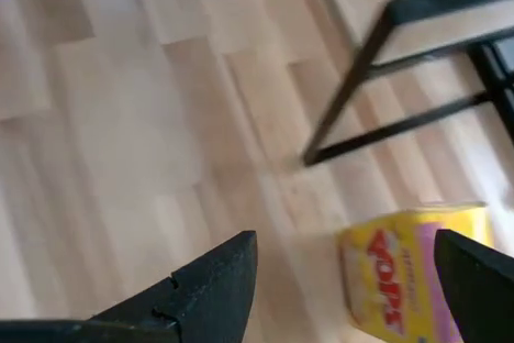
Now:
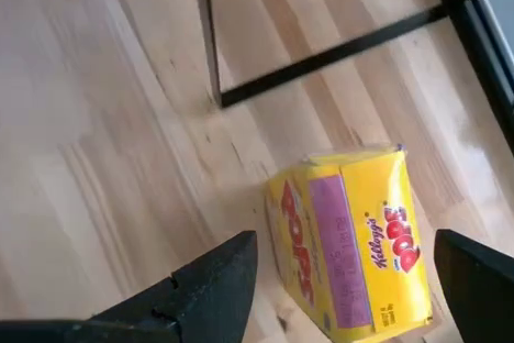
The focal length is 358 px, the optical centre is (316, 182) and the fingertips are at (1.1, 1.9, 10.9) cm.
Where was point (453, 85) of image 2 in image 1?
[495, 158]
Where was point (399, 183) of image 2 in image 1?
[484, 231]
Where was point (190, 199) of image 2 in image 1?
[276, 242]
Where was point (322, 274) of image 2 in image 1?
[420, 302]
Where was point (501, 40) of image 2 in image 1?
out of view
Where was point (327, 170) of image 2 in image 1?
[430, 218]
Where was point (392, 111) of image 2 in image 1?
[445, 177]
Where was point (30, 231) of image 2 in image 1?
[146, 258]
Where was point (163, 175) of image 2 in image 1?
[255, 219]
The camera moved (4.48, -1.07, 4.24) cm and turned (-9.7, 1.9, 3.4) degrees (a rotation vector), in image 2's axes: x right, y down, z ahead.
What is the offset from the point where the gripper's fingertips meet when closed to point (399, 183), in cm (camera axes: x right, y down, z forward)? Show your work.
Match in image 1: (484, 231)
Lens distortion: small
With the camera's turn undone = (484, 231) rotated by (9.7, -1.9, -3.4) degrees = (469, 160)
Parallax in x = 469 - 399 = 70 px
Pixels from centre = 469 - 316 = 153 px
Depth = (focal length * move right - pixels from centre * move ahead) / parallax = (358 * 4.48 - 153 * 4.24) / 70 = (1603.84 - 648.72) / 70 = 955.12 / 70 = 13.6 cm
Right of the camera = (x - centre x) * depth / focal length = (399 - 316) * 13.6 / 358 = 3.2 cm
Down from the camera = (y - centre y) * depth / focal length = (183 - 182) * 13.6 / 358 = 0.0 cm
Offset = (right, down, depth) - fingertips = (3.2, 0.0, 13.6) - (1.1, 1.9, 10.9) = (2.1, -1.9, 2.7) cm
Would the fingertips close on that exact spot? no
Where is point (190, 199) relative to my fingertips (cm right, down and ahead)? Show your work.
Match in image 1: (276, 242)
Lens distortion: small
With the camera's turn undone = (276, 242) rotated by (9.7, -1.9, -3.4) degrees = (266, 184)
Parallax in x = 266 - 190 = 76 px
Pixels from centre = 266 - 316 = -50 px
Depth = (focal length * move right - pixels from centre * move ahead) / parallax = (358 * 4.48 - (-50) * 4.24) / 76 = (1603.84 - (-212)) / 76 = 1815.84 / 76 = 23.9 cm
Right of the camera = (x - centre x) * depth / focal length = (190 - 316) * 23.9 / 358 = -8.4 cm
Down from the camera = (y - centre y) * depth / focal length = (199 - 182) * 23.9 / 358 = 1.1 cm
Offset = (right, down, depth) - fingertips = (-8.4, 1.1, 23.9) - (1.1, 1.9, 10.9) = (-9.5, -0.8, 13.0) cm
Would the fingertips close on that exact spot? no
